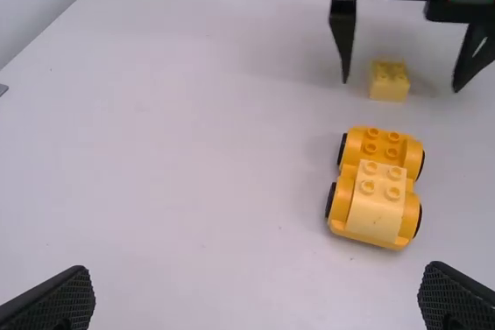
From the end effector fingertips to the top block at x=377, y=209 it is 6in.
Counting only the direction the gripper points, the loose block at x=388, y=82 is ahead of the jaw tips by 9in.
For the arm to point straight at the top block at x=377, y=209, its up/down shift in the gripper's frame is 2in down.
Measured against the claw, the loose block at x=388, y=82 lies right.
